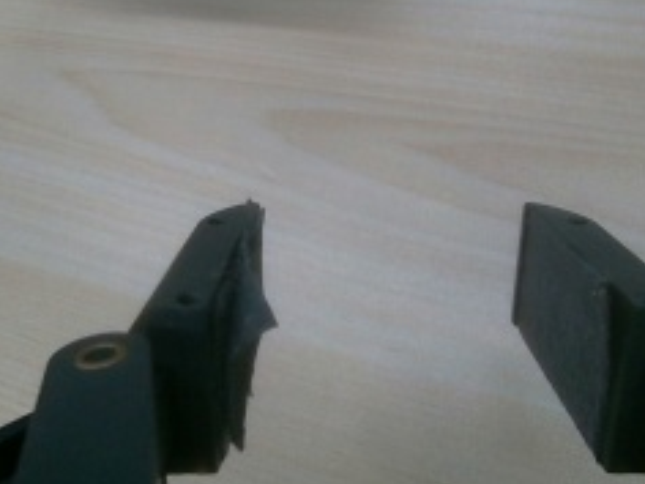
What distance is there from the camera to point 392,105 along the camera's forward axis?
0.583ft

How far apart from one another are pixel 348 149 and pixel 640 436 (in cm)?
11.7

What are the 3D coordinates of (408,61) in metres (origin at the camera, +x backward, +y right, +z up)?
(-0.182, 0.027, 0.057)

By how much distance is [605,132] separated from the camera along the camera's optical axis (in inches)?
6.24

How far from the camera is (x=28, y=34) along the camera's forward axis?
229 millimetres

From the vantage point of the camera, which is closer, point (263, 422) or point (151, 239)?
point (263, 422)

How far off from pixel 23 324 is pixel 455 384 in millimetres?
127

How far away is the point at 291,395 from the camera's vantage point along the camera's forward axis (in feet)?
0.50

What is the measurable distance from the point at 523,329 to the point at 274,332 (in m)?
0.07

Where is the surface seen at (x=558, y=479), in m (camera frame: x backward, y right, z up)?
(-0.132, 0.052, -0.052)

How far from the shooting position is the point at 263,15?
204mm

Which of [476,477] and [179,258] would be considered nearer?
[179,258]

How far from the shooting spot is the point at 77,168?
0.648ft

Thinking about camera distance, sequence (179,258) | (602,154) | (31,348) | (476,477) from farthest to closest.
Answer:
1. (31,348)
2. (602,154)
3. (476,477)
4. (179,258)

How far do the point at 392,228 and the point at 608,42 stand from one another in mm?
84

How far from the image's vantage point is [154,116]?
198mm

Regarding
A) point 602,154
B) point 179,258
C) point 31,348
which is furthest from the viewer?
point 31,348

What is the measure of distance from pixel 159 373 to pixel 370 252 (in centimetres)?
9.5

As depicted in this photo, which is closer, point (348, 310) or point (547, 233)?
point (547, 233)

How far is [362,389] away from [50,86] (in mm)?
158

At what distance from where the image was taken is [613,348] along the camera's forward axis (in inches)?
2.92

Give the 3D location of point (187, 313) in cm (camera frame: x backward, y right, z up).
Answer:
(-7.4, -1.7, -0.9)

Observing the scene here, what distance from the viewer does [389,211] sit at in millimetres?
165
